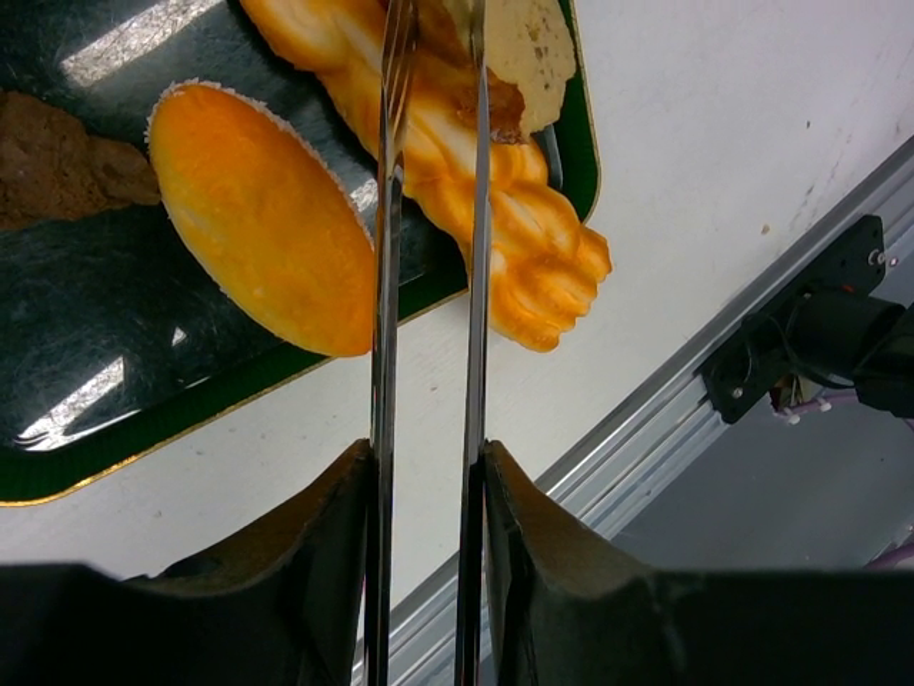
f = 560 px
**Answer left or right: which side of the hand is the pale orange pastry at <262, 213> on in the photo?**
left

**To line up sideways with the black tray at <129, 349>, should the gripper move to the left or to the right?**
left

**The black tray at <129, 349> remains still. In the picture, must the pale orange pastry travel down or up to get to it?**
down

